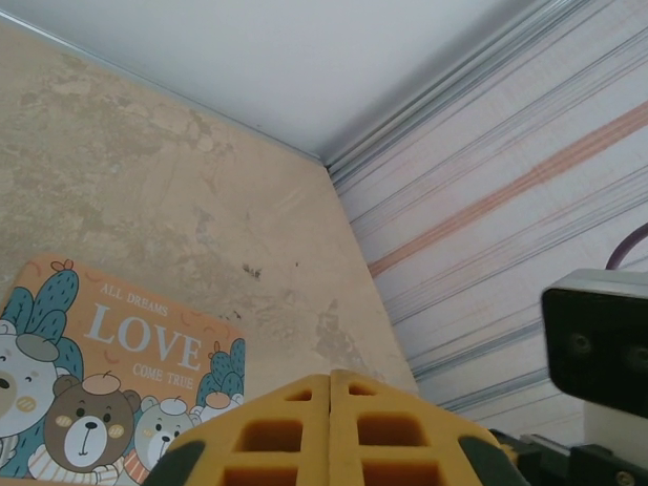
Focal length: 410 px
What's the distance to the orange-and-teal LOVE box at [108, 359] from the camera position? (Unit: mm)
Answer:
259 mm
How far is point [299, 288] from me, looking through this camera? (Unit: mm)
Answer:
586 mm
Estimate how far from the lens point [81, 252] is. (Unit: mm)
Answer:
361 mm
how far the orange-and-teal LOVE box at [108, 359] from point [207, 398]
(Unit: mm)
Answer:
77 mm
